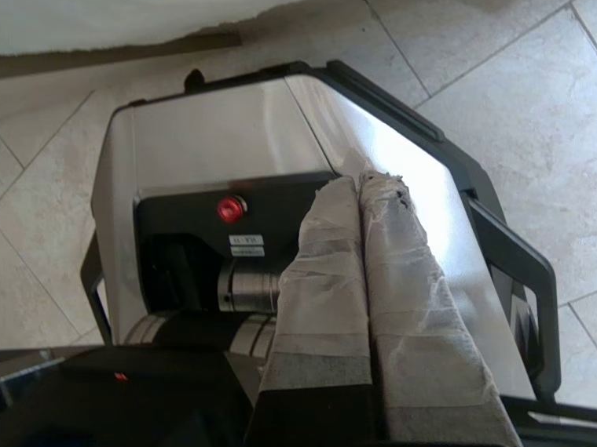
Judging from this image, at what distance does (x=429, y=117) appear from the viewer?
65.7 cm

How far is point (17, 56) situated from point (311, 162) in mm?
246

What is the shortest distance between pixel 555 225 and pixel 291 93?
15.86 inches

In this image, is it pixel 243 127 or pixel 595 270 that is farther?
pixel 595 270

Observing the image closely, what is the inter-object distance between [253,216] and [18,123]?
70.3 centimetres

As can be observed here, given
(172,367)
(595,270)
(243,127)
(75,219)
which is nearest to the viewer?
(172,367)

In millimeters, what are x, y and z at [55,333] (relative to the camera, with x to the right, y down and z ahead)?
(-582, 265, 1236)

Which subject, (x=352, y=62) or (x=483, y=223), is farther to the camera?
(x=352, y=62)

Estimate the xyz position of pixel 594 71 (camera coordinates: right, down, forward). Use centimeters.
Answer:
(33.5, -17.2, 55.5)

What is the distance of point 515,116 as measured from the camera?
0.61 m

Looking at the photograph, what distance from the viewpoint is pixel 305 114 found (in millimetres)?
456

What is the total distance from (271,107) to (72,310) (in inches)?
35.70

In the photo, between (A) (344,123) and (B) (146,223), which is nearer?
(A) (344,123)

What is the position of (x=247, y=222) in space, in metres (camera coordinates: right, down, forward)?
(-0.053, -0.001, 0.535)

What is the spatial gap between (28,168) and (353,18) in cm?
73.8

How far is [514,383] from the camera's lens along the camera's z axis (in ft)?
1.58

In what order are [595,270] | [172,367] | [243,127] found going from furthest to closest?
[595,270] → [243,127] → [172,367]

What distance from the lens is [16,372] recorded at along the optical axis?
1.502 feet

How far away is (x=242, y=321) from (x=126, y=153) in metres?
0.24

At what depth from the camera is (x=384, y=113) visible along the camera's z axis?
43.9 cm

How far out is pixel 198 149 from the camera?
52.1 centimetres

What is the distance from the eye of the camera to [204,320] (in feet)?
1.60

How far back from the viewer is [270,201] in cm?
51.0
